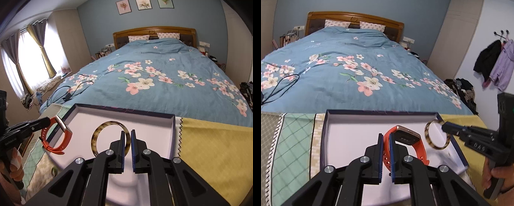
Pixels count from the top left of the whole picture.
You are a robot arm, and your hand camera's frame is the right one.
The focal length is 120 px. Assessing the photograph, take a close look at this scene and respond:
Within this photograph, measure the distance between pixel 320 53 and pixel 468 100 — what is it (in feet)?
5.904

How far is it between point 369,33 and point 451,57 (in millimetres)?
1528

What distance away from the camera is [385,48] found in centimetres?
134.5

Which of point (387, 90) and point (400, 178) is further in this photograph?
point (387, 90)

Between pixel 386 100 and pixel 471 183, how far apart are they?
1.431 feet

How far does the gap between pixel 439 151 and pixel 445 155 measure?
0.020 meters

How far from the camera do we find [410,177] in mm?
63

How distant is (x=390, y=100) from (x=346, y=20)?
6.140 ft

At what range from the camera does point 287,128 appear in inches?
7.09

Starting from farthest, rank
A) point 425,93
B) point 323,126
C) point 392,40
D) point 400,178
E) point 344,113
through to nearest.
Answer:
point 392,40 > point 425,93 > point 344,113 > point 323,126 > point 400,178

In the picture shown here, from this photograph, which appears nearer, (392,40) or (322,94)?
(322,94)

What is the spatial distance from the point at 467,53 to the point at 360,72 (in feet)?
6.177

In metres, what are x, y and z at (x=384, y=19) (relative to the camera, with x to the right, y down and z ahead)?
(-0.043, -1.498, 1.679)

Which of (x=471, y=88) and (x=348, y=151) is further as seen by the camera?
(x=471, y=88)

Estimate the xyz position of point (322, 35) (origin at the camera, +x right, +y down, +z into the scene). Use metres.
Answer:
(-0.844, -0.888, 1.147)

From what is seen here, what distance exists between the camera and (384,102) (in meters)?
0.473

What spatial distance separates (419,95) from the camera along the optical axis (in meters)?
0.627

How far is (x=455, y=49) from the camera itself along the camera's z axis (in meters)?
1.722

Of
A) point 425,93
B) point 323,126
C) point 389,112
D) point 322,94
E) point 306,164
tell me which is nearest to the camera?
point 306,164

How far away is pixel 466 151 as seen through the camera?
0.281m

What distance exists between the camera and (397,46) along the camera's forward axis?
1629 millimetres

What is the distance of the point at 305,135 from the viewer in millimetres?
190

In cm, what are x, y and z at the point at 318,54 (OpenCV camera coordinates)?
(-46.6, -33.2, 63.1)
